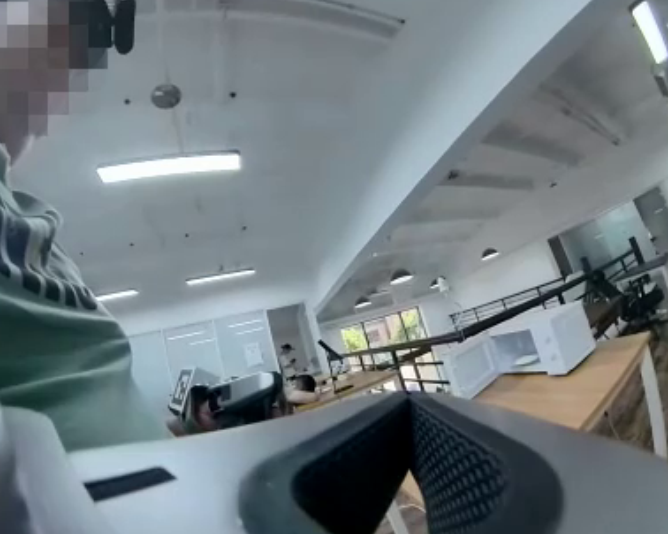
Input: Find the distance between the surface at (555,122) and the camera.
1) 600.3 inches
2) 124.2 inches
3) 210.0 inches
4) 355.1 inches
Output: 2) 124.2 inches
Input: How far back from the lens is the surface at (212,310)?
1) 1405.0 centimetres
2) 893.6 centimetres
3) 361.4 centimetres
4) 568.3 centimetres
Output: 4) 568.3 centimetres
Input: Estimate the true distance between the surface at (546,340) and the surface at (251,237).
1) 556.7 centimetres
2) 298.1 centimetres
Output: 1) 556.7 centimetres
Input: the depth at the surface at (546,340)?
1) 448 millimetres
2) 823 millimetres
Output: 2) 823 millimetres
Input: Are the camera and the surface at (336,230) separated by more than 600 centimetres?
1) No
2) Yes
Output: 1) No
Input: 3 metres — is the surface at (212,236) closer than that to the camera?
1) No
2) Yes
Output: 1) No
